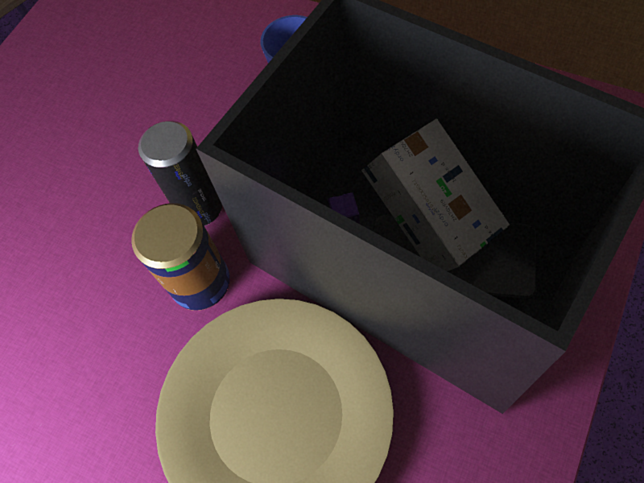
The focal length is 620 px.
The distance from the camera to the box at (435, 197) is 548 millimeters.
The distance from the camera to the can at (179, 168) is 590 millimeters.
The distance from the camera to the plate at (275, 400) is 603 millimeters.
